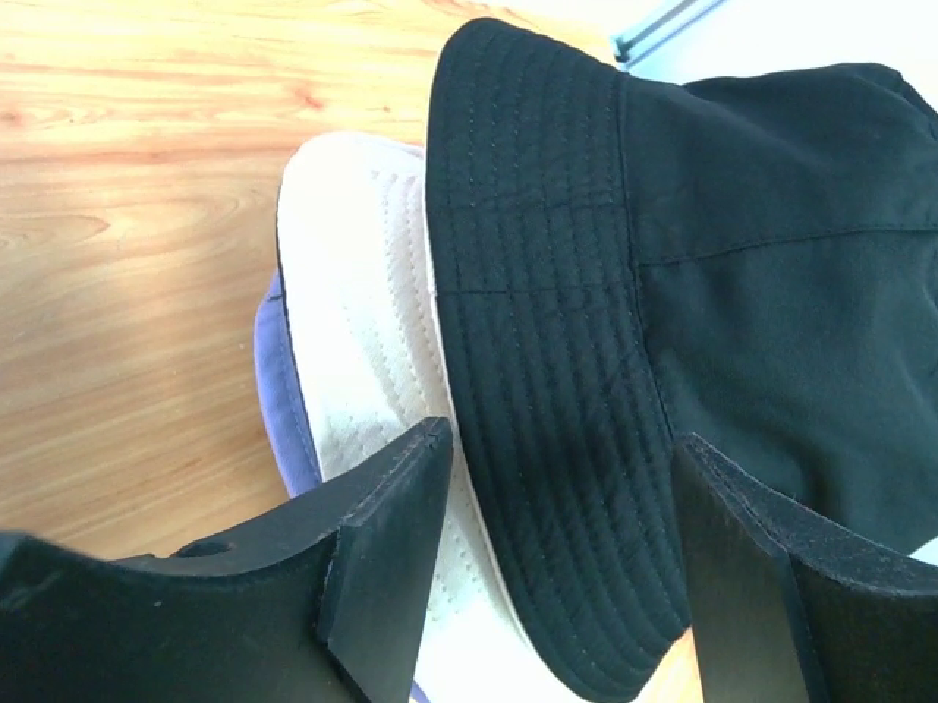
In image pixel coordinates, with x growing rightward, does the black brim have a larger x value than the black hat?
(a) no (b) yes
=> a
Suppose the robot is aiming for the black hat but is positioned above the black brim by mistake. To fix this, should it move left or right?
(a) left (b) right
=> b
